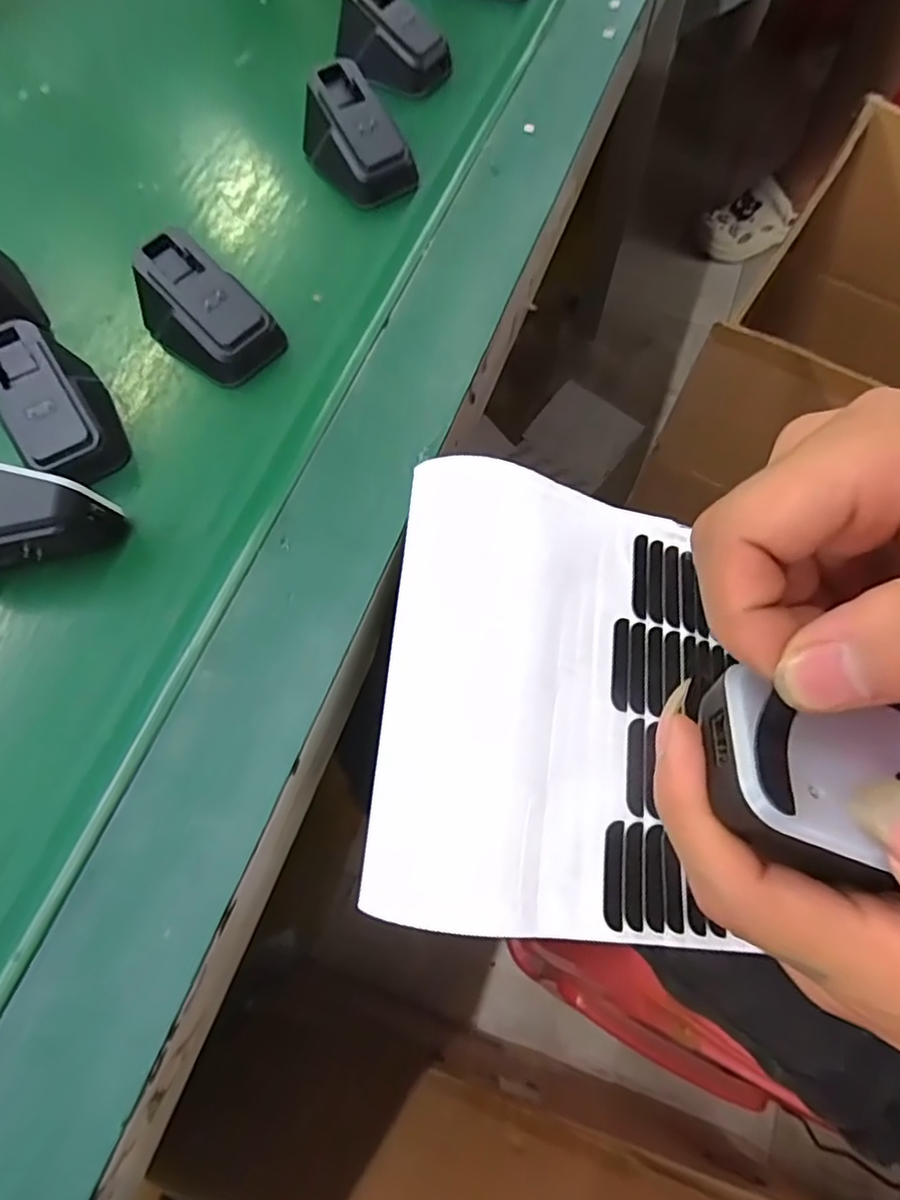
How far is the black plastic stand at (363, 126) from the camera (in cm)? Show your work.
Edges: (315, 70), (399, 199)
True span ≈ 8.4 cm
Apparent span = √((399 - 315)² + (199 - 70)²) = 154 px
Focal length ≈ 630 px
Distance = focal length · true span / apparent span = 630 · 8.4 / 154 = 34.4 cm
